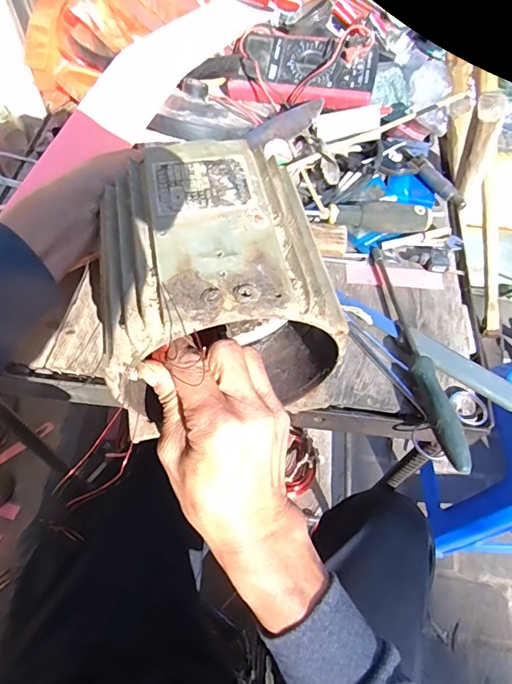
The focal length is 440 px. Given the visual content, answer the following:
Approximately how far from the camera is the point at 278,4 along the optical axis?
2092 mm

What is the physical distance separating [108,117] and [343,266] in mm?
310

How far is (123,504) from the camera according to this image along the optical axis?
502 millimetres

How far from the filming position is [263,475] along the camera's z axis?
267mm

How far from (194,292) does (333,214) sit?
284 millimetres

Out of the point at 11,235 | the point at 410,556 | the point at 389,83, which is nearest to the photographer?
the point at 11,235

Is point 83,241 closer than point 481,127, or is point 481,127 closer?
point 83,241

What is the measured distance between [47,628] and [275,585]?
346 mm

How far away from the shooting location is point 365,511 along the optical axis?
544mm

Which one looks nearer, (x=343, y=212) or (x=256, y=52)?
(x=343, y=212)

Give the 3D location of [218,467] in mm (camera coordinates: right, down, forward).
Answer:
(-21, 72, 256)

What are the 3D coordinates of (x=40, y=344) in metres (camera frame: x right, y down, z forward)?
(-0.203, 0.003, 0.417)

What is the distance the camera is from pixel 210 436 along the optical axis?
9.76 inches

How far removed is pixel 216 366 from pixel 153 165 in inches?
5.73

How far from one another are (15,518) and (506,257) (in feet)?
5.13

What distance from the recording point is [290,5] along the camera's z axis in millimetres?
2097

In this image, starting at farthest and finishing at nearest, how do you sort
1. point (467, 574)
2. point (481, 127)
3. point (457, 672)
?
point (467, 574) > point (457, 672) > point (481, 127)

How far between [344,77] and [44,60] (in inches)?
15.25

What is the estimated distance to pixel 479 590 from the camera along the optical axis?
106.0 cm

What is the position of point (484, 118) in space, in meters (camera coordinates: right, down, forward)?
(0.223, -0.219, 0.434)

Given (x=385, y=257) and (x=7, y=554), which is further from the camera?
(x=7, y=554)

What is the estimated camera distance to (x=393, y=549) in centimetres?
50.5

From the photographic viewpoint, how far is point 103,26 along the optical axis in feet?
1.80
